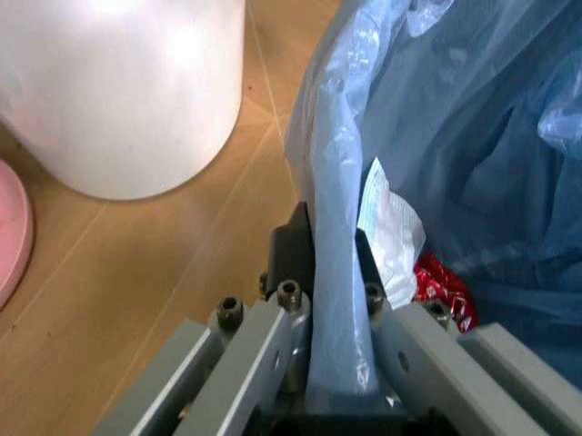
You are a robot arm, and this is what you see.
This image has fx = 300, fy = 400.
The image puts the surface at column 286, row 105 at a depth of 53.1 cm.
Between the surface at column 249, row 378 and the surface at column 22, row 271, the more distant from the lens is the surface at column 22, row 271.
In camera coordinates, the surface at column 176, row 37 has a depth of 28.5 cm.
